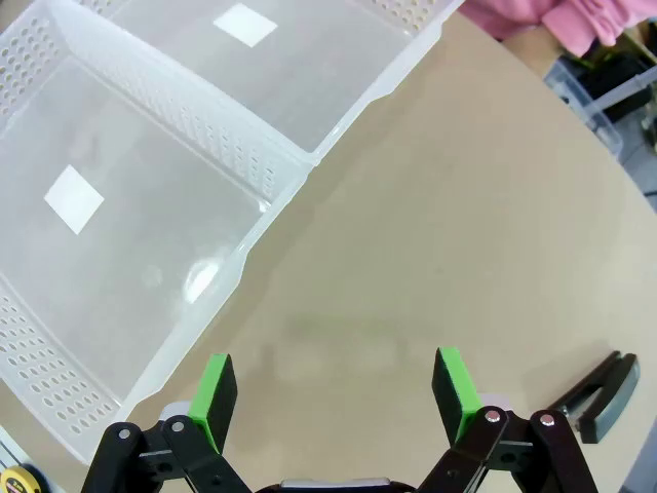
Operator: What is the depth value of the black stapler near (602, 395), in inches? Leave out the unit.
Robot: 9.7
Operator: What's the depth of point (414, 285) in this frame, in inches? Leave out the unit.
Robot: 10.8
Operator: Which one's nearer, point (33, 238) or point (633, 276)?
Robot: point (33, 238)
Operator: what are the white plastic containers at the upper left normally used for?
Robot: They're normally used for holding and sorting small items.
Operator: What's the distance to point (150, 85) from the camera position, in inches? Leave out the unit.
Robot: 8.7
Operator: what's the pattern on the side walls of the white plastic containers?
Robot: rows of small holes
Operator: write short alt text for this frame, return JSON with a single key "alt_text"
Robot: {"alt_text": "Wrist camera view of a gripper with green-tipped fingers over a beige table, with white plastic baskets at the upper left."}
